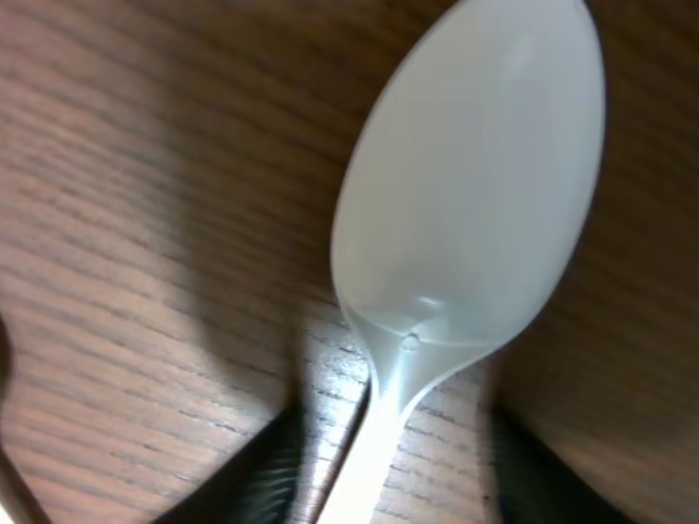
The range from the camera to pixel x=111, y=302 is 0.089 meters.
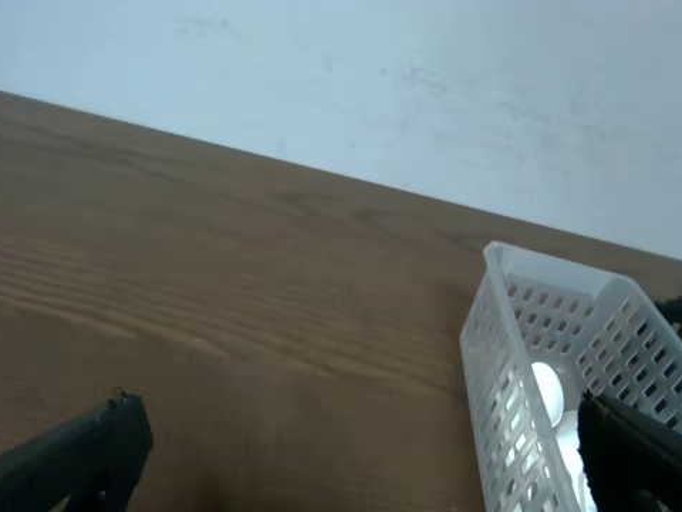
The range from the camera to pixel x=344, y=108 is 0.567 meters.
